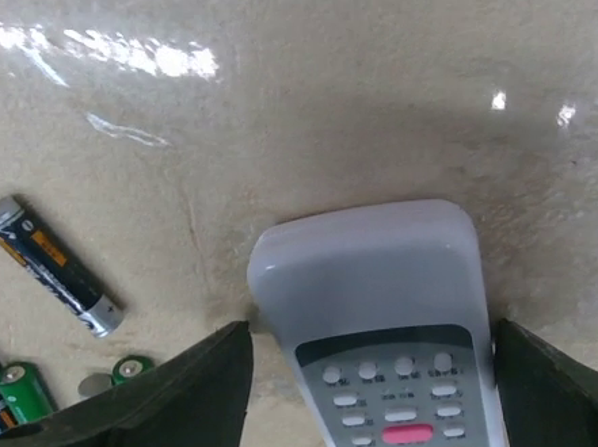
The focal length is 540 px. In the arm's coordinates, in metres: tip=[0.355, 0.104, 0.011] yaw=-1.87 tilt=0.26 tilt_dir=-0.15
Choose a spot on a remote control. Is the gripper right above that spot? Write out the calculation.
Remote control: at (369, 293)
Spot straight below the gripper: (373, 330)
Offset right in the picture ≈ 0.000 m
Offset up in the picture ≈ 0.027 m
Picture right, in the arm's axes = (cos(yaw), sin(yaw)) = (cos(-1.87), sin(-1.87)) = (-0.295, -0.956)
Picture up, in the arm's axes = (-sin(yaw), cos(yaw)) = (0.956, -0.295)
Move = offset right × picture right + offset up × picture up = 0.000 × (-0.295, -0.956) + 0.027 × (0.956, -0.295) = (0.026, -0.008) m
Goal = tip + move = (0.355, 0.104) + (0.026, -0.008) = (0.381, 0.096) m
Length of the move = √(0.026² + (-0.008)²) = 0.027 m
Lined up (within 0.02 m)? 0.027 ≥ 0.02, so no
